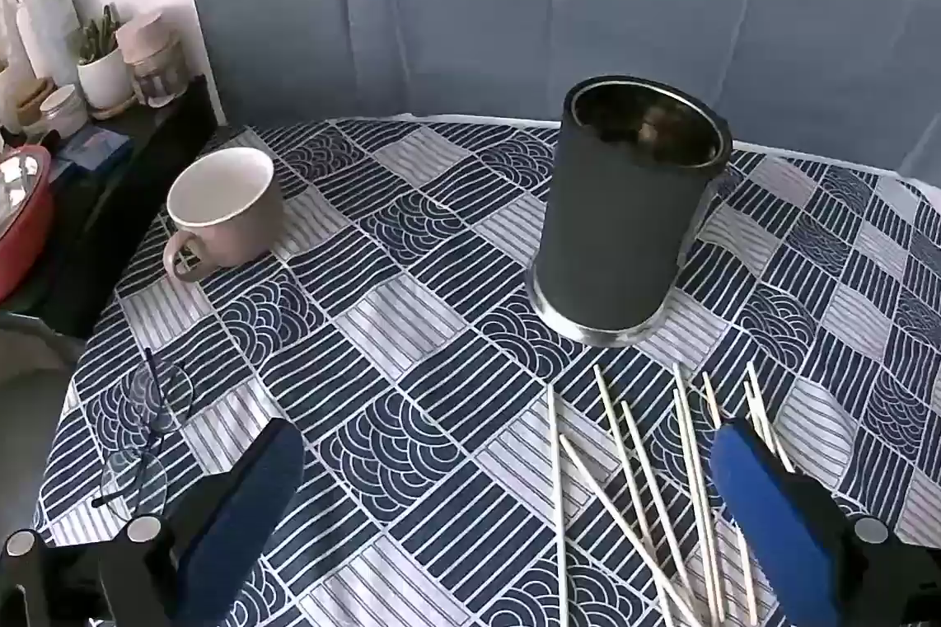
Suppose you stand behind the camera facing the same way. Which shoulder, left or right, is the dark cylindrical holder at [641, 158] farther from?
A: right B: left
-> B
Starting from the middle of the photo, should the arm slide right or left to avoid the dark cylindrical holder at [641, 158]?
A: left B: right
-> A
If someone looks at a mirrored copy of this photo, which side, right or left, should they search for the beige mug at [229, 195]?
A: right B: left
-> A
